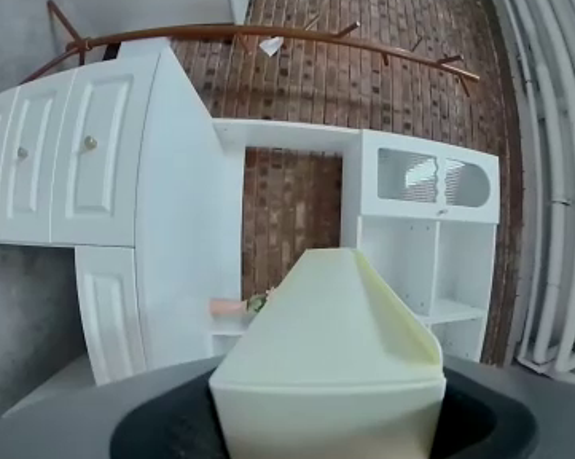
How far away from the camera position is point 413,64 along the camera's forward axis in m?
1.086

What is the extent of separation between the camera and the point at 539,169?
3.167ft

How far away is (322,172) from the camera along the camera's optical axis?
108.8cm

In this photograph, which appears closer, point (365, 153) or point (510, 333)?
point (365, 153)

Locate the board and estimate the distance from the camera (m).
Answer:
[328,429], 0.065 m

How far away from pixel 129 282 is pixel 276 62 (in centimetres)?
115.7

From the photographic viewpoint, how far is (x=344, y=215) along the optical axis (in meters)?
0.965

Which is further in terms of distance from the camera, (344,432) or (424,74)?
(424,74)

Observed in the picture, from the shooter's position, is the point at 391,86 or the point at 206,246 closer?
the point at 206,246

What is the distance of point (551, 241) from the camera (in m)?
0.877

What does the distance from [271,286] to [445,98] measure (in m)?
1.404

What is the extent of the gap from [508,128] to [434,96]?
62.9 centimetres

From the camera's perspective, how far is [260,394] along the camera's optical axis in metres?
0.069

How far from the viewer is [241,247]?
109.1cm

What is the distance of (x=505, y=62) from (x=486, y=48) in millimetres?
197

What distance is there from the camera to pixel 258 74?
3.537 ft

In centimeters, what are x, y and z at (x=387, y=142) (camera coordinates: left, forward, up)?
(-34.6, 77.2, 31.1)

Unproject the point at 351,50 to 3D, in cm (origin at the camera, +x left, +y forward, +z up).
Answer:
(-30.7, 107.8, 96.1)
